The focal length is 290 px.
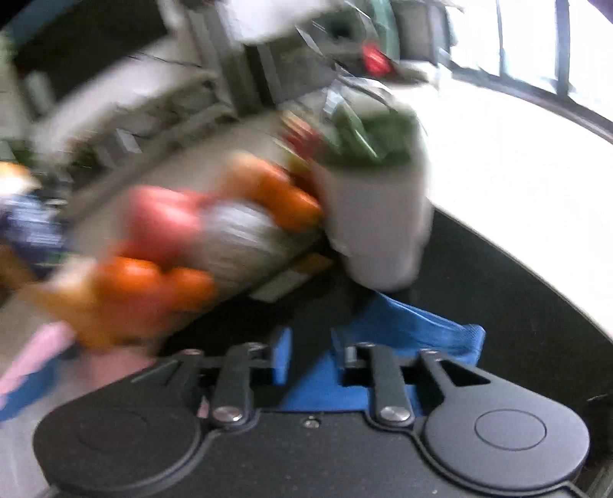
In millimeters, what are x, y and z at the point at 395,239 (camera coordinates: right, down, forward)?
(64, -20, 215)

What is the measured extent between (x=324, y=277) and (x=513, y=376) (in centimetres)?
19.7

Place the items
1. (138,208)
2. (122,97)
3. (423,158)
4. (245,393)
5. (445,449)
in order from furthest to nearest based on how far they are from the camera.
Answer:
(122,97) > (138,208) > (423,158) > (245,393) > (445,449)

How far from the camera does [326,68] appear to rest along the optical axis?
5.857 feet

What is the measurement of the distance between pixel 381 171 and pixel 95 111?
232.1 centimetres

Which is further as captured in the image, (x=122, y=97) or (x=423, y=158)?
(x=122, y=97)

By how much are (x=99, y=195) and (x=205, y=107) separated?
105.1 cm

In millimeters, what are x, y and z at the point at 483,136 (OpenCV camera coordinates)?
(845, -636, 1127)

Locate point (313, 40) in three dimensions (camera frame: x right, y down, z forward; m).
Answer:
(0.007, -1.629, 1.609)

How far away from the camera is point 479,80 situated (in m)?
1.72

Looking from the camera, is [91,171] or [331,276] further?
[91,171]

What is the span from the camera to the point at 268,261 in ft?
0.90

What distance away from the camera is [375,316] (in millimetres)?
241

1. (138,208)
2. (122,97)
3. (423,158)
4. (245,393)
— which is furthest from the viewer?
(122,97)

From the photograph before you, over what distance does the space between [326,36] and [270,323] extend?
2213 millimetres

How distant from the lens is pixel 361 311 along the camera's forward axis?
248 mm

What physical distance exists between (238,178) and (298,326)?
159mm

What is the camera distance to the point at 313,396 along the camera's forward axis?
203 mm

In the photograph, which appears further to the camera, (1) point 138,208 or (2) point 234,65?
(2) point 234,65

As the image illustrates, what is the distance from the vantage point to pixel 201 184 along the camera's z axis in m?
1.42

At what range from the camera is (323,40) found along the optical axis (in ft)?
5.34

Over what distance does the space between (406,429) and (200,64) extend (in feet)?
7.96

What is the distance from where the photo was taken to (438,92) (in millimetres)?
1625
